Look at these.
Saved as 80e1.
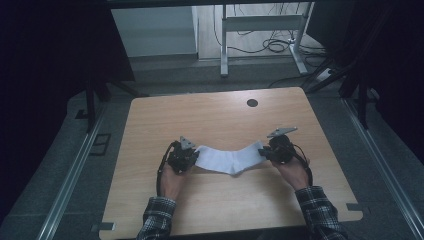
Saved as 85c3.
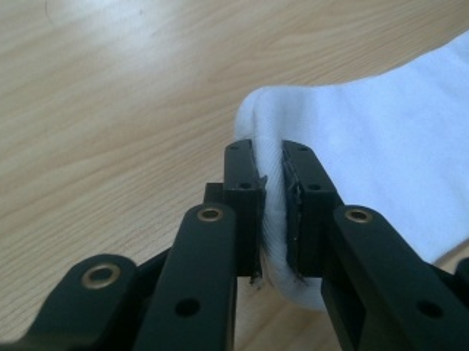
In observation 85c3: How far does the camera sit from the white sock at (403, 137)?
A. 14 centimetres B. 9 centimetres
A
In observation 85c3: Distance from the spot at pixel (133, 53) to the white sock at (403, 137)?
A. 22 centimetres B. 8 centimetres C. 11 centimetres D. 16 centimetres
D
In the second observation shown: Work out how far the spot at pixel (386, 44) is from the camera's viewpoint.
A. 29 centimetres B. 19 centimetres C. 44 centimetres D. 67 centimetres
B
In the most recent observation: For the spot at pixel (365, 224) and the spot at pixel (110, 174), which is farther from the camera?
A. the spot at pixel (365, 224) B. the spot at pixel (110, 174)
B
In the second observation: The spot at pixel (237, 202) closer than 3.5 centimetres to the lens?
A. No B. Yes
A
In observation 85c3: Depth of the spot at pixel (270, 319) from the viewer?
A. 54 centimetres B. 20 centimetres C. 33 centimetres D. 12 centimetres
D
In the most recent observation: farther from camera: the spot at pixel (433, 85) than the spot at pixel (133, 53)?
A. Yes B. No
B
